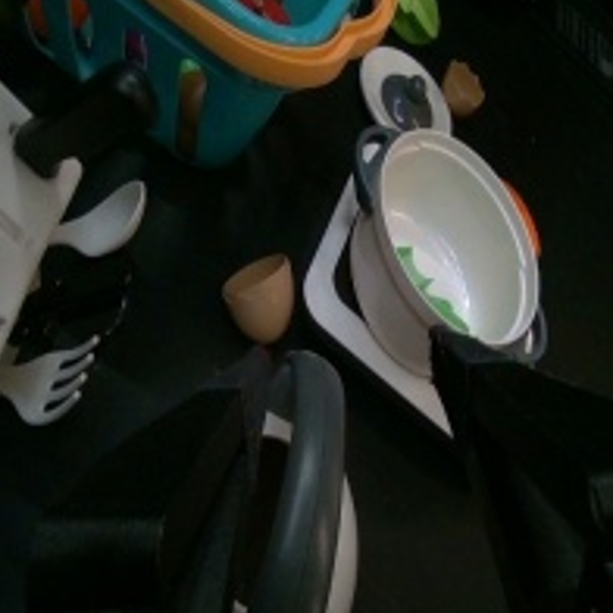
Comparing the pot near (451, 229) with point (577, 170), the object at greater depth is point (577, 170).
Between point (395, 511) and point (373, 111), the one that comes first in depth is point (395, 511).
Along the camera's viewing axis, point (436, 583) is 312 millimetres out.
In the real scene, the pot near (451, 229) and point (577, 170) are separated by 321 millimetres, point to point.
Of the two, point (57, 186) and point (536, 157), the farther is point (536, 157).
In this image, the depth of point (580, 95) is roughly 632 millimetres.
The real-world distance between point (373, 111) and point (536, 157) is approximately 223 millimetres.
